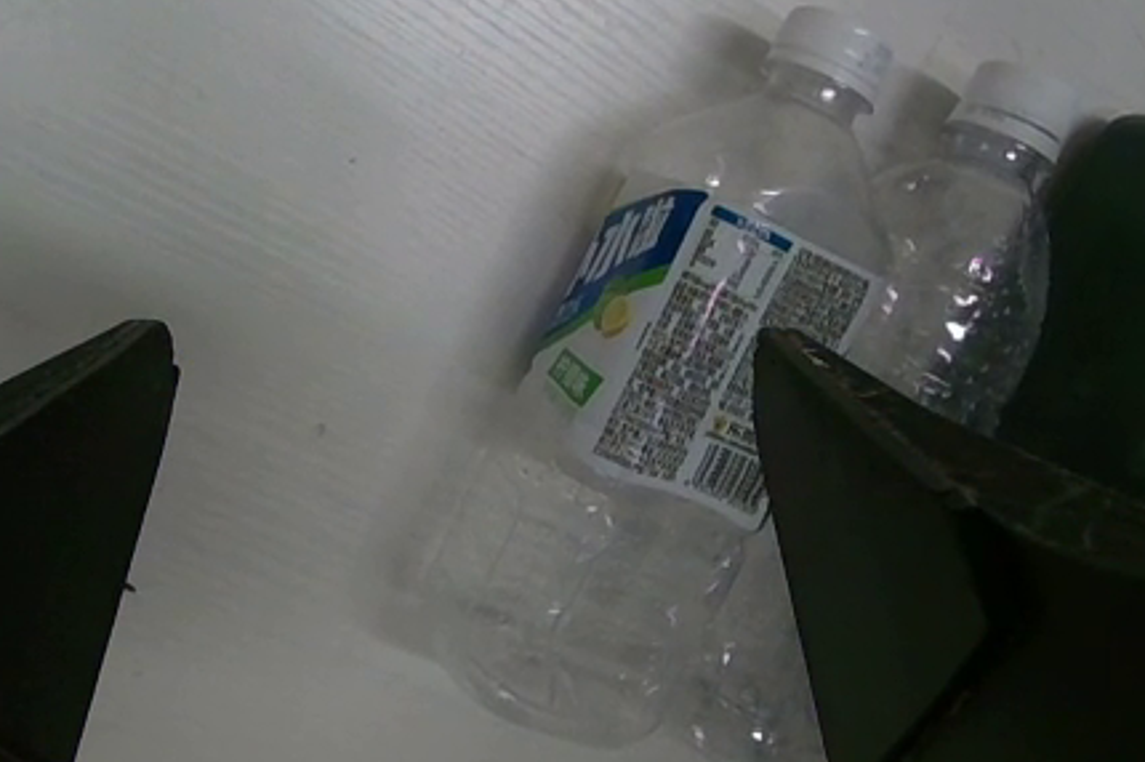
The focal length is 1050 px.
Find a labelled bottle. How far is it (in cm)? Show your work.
Pixel: (653, 526)
Edges: (517, 718), (848, 23)
Apparent size = √((848 − 517)² + (718 − 23)²) = 770 px
True size ≈ 19.2 cm
Depth = focal length × true size ÷ apparent size = 1050 × 19.2 ÷ 770 = 26.2 cm
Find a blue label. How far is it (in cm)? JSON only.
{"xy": [640, 235], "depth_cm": 26.2}
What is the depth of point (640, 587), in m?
0.258
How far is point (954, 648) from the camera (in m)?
0.084
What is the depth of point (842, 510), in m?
0.111
